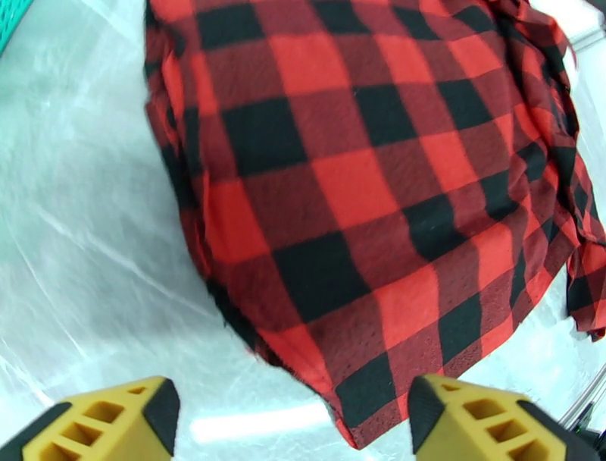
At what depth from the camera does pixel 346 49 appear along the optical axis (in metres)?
0.175

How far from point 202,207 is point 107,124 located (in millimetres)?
77

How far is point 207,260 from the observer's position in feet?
0.481

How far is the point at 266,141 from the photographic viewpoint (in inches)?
6.25

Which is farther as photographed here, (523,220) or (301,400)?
(523,220)

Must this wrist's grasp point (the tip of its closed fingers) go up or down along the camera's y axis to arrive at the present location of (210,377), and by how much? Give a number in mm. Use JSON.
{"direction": "down", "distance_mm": 23}

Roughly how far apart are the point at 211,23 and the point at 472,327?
257 mm

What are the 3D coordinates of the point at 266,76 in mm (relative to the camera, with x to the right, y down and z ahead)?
(-16, -89, 160)

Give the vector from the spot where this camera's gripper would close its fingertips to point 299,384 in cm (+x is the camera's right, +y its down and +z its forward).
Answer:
(0.0, 3.1, 7.0)

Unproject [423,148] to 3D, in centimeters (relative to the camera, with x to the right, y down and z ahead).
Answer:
(8.1, -5.6, 18.5)

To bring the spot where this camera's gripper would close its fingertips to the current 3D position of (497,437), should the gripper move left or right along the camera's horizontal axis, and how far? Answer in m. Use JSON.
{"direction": "right", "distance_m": 0.052}

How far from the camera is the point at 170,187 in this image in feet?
0.495

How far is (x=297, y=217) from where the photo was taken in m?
0.159

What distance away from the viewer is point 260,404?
0.503 feet

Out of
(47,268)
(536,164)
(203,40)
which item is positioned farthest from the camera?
(536,164)

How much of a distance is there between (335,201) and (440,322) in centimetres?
9.7

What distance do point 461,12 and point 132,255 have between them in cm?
33.5

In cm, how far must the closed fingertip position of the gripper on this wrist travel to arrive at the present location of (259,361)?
7.0

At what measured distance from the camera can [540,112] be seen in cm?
21.7

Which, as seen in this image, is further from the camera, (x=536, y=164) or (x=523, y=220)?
(x=536, y=164)

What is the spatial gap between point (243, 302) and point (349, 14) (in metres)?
0.200

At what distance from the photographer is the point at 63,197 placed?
134 mm

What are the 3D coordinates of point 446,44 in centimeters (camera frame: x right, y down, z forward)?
(12.6, -16.2, 20.4)

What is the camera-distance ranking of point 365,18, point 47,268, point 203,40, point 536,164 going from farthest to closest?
point 536,164, point 365,18, point 203,40, point 47,268

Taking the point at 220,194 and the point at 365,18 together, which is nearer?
the point at 220,194

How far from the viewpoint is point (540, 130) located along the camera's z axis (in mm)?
224

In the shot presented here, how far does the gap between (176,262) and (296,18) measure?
0.546 feet
